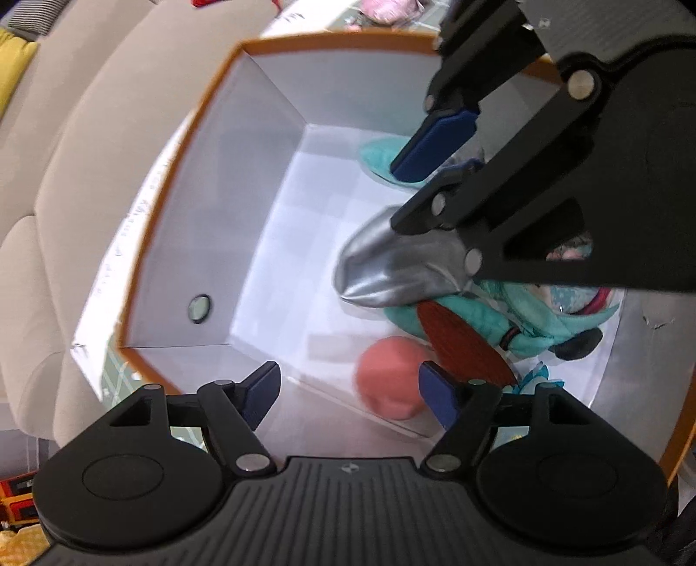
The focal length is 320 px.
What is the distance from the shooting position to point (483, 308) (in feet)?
0.613

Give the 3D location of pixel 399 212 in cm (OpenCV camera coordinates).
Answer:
(2.2, -3.4, 13.7)

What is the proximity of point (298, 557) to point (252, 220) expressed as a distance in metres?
0.244

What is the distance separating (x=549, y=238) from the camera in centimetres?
6.7

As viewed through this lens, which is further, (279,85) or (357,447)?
(279,85)

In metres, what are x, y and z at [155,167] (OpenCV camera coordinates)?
(-0.247, -0.158, 0.339)

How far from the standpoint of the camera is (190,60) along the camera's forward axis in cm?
36.4

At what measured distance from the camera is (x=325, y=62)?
16.3 cm

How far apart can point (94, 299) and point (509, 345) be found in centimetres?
49.8

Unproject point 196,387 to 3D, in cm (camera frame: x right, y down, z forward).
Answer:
(-8.8, 5.5, 16.7)

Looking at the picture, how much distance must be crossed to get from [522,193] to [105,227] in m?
0.520

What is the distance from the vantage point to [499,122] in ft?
0.521

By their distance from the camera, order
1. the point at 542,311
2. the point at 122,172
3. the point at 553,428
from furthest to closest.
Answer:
the point at 122,172 → the point at 542,311 → the point at 553,428

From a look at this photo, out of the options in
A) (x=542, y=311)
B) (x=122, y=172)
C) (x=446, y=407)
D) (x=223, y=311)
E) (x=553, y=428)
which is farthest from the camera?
(x=122, y=172)

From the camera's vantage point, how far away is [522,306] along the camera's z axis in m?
0.167

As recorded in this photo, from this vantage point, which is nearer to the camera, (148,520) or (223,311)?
(148,520)

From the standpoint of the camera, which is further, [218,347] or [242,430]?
[218,347]

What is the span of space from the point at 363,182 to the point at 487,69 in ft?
0.530

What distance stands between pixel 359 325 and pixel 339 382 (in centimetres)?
4.6

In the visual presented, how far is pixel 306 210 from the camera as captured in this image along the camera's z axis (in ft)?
0.844

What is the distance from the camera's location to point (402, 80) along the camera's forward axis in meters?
0.163

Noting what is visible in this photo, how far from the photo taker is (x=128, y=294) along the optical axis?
0.161m

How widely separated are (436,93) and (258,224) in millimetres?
190
